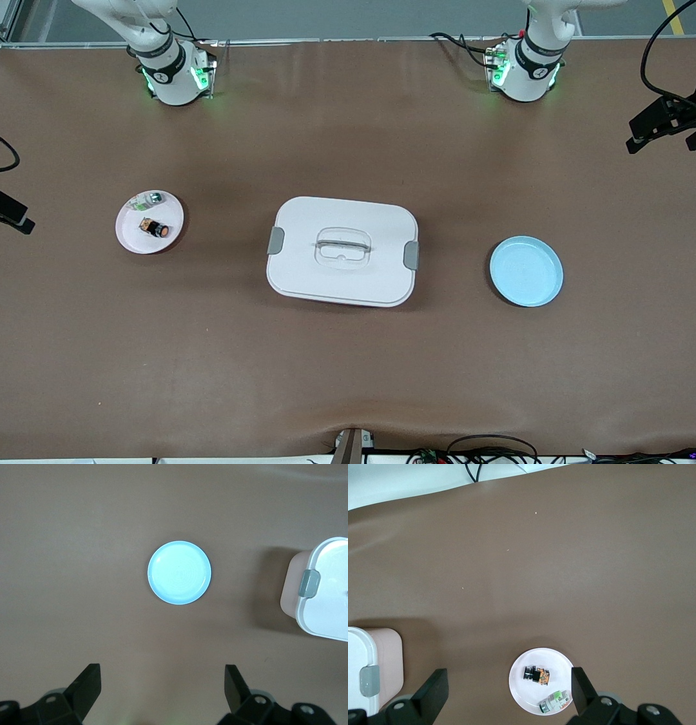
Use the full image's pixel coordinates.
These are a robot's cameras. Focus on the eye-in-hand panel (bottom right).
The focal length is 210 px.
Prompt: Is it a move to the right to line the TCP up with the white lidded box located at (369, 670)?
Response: No.

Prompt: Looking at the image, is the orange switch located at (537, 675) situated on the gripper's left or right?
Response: right

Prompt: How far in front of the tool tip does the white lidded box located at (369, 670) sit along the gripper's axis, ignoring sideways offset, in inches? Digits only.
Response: 11.1

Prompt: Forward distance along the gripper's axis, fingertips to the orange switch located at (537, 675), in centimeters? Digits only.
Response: 36.8

